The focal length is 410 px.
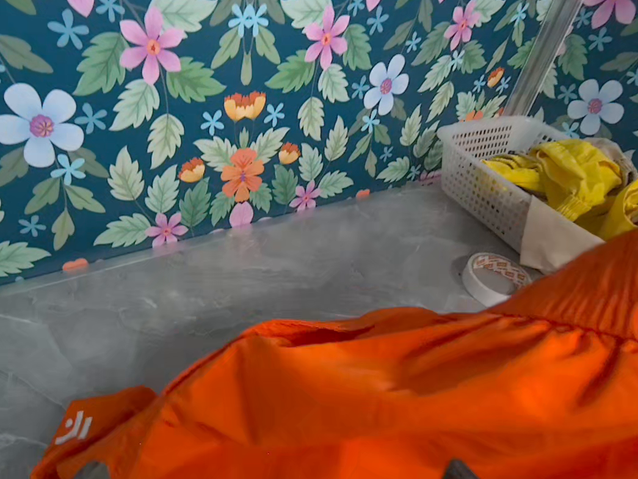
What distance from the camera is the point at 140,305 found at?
492 millimetres

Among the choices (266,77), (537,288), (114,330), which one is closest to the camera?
(537,288)

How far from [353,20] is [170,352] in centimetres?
47.7

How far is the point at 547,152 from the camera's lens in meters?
0.71

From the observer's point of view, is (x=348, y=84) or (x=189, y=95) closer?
(x=189, y=95)

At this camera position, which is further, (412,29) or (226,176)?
(412,29)

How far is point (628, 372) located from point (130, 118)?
0.51 meters

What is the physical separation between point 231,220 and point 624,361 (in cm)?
56.8

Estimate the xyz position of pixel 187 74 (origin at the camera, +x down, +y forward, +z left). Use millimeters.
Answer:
(-188, 493, 165)

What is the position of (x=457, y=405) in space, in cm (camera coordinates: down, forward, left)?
(5.9, 15.9, -5.1)

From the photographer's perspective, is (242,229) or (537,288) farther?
(242,229)

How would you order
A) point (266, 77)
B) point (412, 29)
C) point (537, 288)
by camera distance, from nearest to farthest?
1. point (537, 288)
2. point (266, 77)
3. point (412, 29)

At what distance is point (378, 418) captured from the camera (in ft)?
0.56

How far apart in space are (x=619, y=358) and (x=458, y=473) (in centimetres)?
8.8

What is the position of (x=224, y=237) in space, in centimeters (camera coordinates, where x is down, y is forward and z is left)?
(-0.1, 63.0, 15.3)

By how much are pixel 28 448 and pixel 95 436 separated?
3.68 inches

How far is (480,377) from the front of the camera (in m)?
0.16

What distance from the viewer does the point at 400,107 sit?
0.73 m

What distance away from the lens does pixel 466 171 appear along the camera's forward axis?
73.0 centimetres

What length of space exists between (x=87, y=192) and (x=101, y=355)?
0.645ft

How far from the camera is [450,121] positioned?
2.700ft

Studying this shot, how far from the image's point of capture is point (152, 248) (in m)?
0.59

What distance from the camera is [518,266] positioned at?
0.64 m
